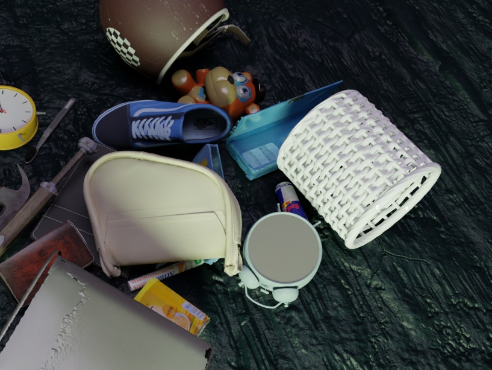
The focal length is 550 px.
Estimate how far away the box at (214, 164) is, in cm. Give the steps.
Edge pixels: (204, 145), (216, 261)
True span ≈ 18.5 cm
Span in the image = √((216 - 204)² + (261 - 145)²) = 117 px
Distance = focal length × true span / span in the image = 550 × 18.5 / 117 = 87.0 cm
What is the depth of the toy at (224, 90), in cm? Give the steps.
Edge pixels: (173, 72), (261, 101)
True span ≈ 17.0 cm
Span in the image = √((261 - 173)² + (101 - 72)²) = 93 px
Distance = focal length × true span / span in the image = 550 × 17.0 / 93 = 100.5 cm
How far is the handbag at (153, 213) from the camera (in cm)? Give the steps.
Edge pixels: (87, 213), (241, 213)
True span ≈ 22.7 cm
Span in the image = 241 - 87 = 154 px
Distance = focal length × true span / span in the image = 550 × 22.7 / 154 = 81.1 cm
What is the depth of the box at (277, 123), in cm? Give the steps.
Edge pixels: (323, 86), (252, 180)
True span ≈ 21.0 cm
Span in the image = √((323 - 252)² + (180 - 86)²) = 118 px
Distance = focal length × true span / span in the image = 550 × 21.0 / 118 = 97.9 cm
